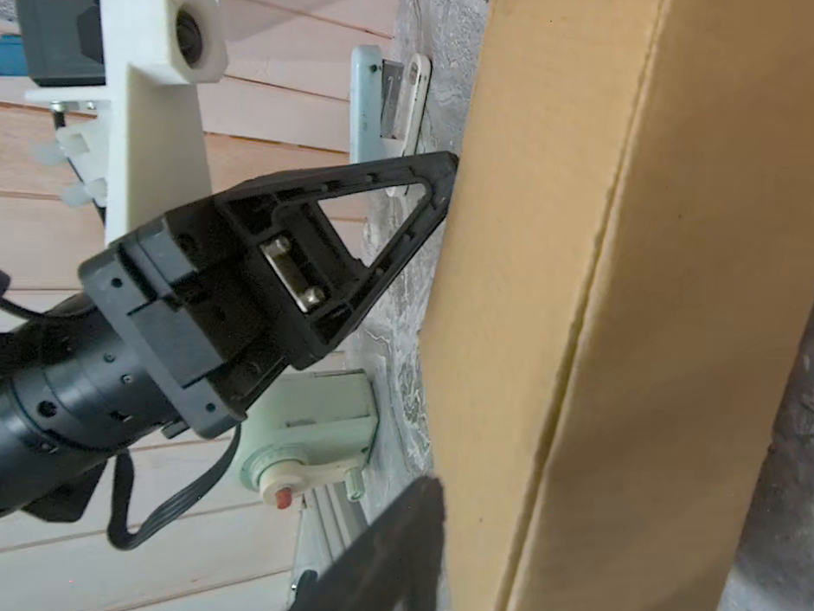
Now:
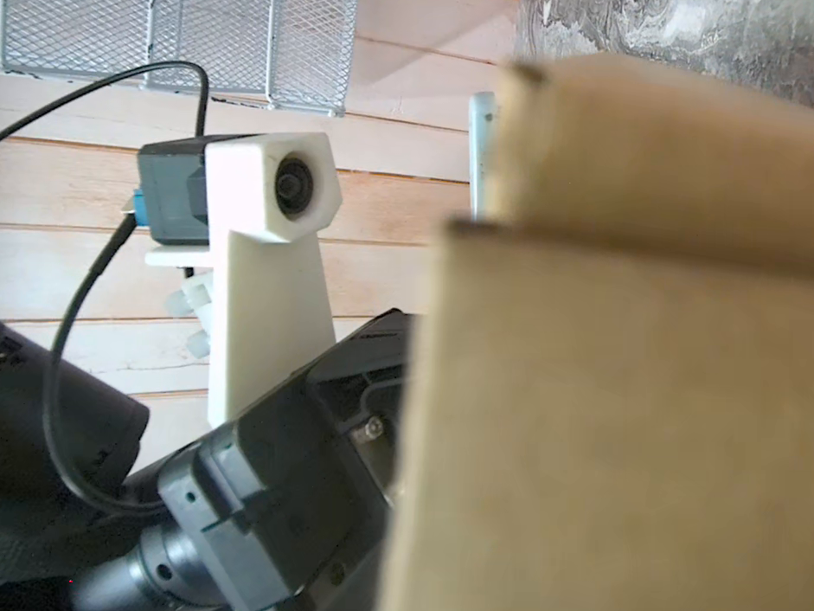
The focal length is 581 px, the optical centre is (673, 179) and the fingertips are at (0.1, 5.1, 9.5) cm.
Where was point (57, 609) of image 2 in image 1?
out of view
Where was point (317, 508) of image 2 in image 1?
[232, 309]
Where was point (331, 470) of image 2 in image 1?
[239, 286]
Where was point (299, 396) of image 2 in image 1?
[209, 211]
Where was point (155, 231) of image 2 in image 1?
[35, 73]
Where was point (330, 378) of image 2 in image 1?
[239, 199]
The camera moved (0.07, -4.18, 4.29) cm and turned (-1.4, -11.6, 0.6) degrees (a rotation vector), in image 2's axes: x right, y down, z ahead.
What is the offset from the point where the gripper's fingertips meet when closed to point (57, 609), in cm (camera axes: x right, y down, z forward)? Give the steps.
Match in image 1: out of view, so can't triangulate
Estimated depth ~ 18.6 cm
Right of the camera ~ -19.7 cm
Down from the camera ~ 12.9 cm
Offset = (right, down, depth) - fingertips = (-19.7, 12.9, 18.6) - (0.1, 5.1, 9.5) = (-19.8, 7.8, 9.1) cm
Between the fingers? no
